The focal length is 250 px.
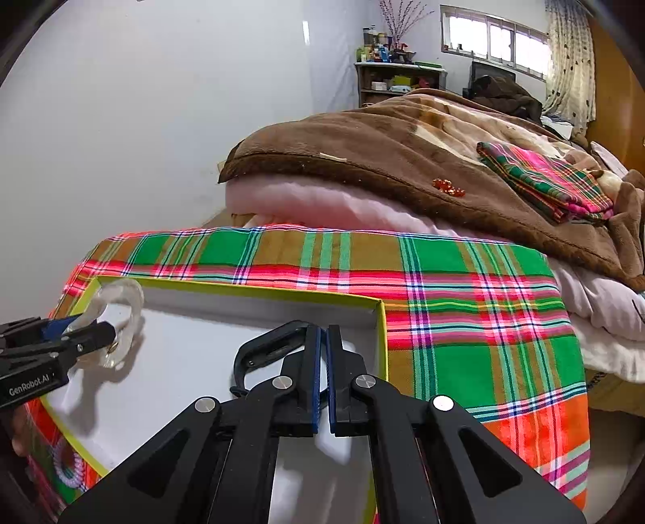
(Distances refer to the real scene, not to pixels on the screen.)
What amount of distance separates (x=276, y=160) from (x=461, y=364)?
1.106ft

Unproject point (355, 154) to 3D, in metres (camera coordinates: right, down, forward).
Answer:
(0.051, -0.170, 0.333)

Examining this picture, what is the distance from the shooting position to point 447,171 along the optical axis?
366 mm

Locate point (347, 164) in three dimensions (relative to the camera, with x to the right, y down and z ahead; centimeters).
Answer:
(3.6, -14.1, 30.8)

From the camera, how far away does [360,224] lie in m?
0.305

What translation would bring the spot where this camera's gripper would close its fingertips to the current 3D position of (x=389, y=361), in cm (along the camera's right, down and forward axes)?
(4.1, 1.9, 1.2)

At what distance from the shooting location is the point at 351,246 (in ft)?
0.689

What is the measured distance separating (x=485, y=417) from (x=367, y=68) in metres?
2.338

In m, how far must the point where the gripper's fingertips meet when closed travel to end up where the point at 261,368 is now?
0.047

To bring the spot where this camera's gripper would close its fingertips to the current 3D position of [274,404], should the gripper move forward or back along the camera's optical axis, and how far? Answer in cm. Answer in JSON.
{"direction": "back", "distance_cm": 6.2}

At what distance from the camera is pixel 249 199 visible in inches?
14.39

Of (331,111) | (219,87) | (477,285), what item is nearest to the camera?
(477,285)

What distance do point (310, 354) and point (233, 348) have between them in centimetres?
8.2

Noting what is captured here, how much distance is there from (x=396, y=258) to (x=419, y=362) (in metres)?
0.089

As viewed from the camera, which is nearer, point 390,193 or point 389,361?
point 389,361

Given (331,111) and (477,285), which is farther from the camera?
(331,111)

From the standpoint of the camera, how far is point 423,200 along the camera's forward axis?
11.31 inches

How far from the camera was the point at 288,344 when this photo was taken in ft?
0.474

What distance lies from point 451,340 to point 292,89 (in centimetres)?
148.5

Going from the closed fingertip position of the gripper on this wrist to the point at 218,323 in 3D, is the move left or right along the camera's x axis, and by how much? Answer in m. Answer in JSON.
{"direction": "left", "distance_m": 0.076}

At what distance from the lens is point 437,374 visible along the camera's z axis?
5.09 inches

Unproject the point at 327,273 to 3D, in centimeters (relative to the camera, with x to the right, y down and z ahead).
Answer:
(0.6, 0.2, 19.4)

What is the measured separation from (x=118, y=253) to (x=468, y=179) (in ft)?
1.797

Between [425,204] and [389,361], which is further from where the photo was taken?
[425,204]

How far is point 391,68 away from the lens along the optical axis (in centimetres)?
150.8

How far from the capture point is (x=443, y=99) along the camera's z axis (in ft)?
3.345

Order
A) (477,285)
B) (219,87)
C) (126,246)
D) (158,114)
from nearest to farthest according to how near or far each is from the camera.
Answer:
(477,285)
(126,246)
(158,114)
(219,87)
